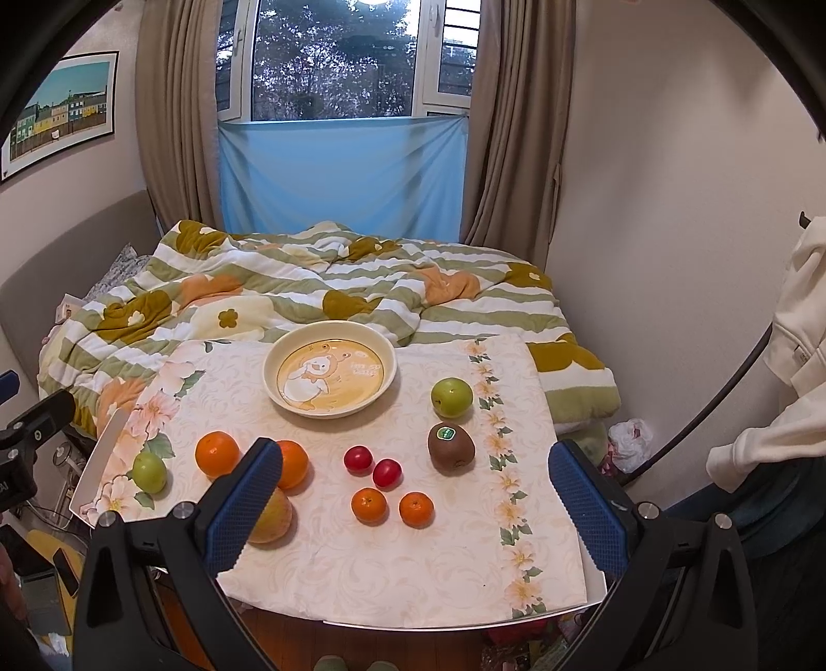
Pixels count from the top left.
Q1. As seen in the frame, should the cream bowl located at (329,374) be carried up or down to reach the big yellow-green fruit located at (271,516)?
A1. Down.

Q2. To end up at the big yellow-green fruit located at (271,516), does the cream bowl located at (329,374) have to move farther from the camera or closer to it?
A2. Closer.

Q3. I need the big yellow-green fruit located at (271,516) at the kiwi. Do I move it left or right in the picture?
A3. Right.

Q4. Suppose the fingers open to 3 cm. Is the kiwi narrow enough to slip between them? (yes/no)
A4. No.

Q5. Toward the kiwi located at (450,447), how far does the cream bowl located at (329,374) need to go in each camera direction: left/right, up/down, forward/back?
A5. Right: 16.9 cm / down: 7.3 cm / back: 12.1 cm.

